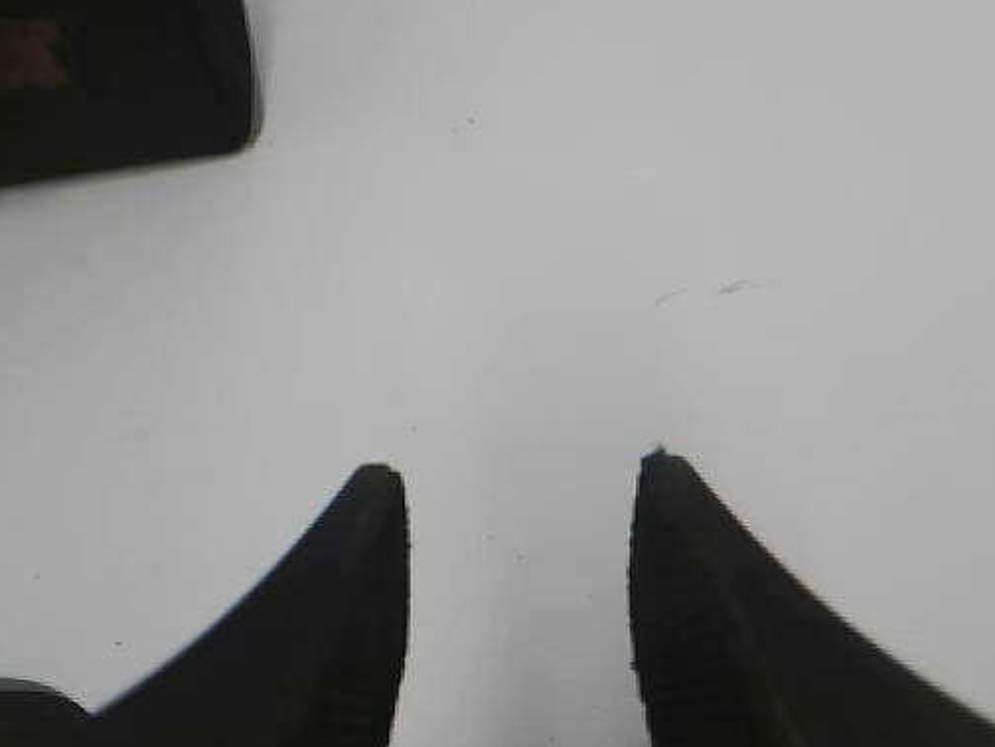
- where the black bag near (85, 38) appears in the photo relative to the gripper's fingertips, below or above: above
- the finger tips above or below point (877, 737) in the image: above
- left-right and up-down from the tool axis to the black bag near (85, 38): 14.3 centimetres left / 2.9 centimetres up
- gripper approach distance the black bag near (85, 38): 24.6 centimetres
